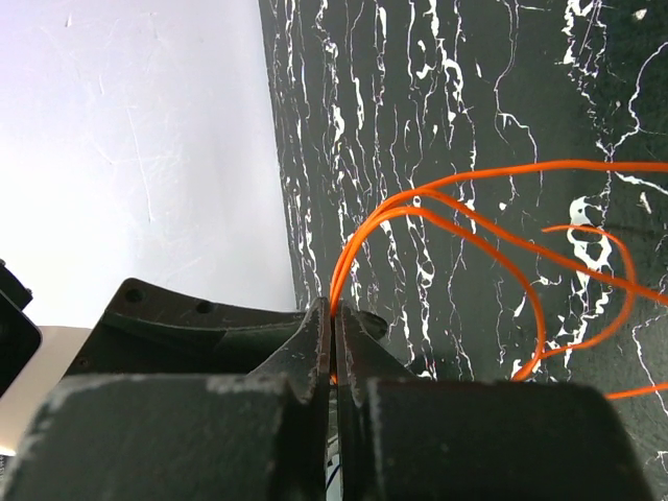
Prompt: Compute the depth difference, pixel (101, 170) minus pixel (267, 354). Measure in centimeters. Number only.
Response: 45.9

Prompt: nearer the camera? pixel (218, 283) or pixel (336, 177)
Response: pixel (336, 177)

Prompt: delta depth pixel (254, 28) vs pixel (423, 151) in centimeters? Number only.
Response: 35.0

Prompt: How far back from the lens is pixel (6, 260) in centimeters? Number only.
Response: 60.2

Prompt: How much is the distance from pixel (254, 28) to pixel (101, 170) in centimeters? Number only.
Response: 34.9

Prompt: Any idea how far pixel (423, 151) is from pixel (218, 283) in centimeters? Number only.
Response: 50.9

